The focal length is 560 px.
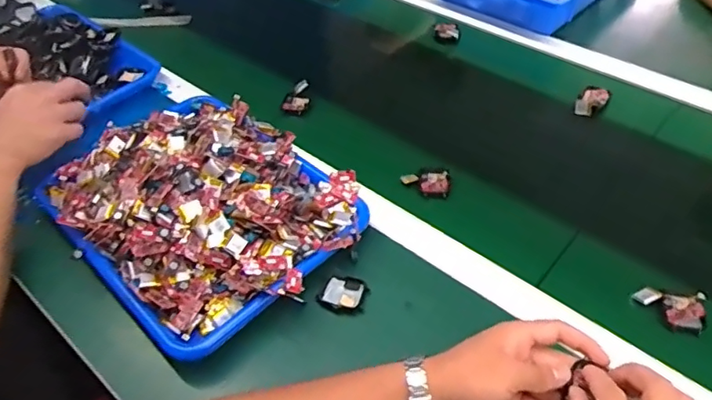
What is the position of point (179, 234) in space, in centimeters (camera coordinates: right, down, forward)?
(-17.1, 3.4, 54.4)

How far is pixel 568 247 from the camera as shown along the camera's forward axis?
22.96 inches

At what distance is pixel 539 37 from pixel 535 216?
1.240 ft

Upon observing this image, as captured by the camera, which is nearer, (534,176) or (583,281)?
(583,281)

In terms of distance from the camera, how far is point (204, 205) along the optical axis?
0.557 m

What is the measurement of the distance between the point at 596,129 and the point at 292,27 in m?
0.476

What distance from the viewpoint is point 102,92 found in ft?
2.591

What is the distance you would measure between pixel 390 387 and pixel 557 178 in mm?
466

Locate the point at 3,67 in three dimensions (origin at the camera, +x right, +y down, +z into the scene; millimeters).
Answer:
(-412, -155, 654)

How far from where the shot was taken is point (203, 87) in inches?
32.26

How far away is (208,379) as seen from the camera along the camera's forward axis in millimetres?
516

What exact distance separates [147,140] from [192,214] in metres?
0.137

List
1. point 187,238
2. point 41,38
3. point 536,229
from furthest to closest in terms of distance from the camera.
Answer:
point 41,38, point 536,229, point 187,238

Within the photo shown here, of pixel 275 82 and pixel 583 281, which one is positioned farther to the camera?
pixel 275 82

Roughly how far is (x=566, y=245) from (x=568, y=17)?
423 mm

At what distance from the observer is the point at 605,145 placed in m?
0.750

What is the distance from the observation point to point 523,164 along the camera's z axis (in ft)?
2.585

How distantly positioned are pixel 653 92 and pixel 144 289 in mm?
673

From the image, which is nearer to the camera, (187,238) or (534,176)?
(187,238)

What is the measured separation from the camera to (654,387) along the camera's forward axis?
0.372 meters

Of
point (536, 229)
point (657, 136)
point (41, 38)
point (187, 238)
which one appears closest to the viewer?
point (187, 238)

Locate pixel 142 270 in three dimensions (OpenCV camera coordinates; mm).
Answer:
(-209, 69, 546)

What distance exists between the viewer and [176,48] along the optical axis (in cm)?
85.9
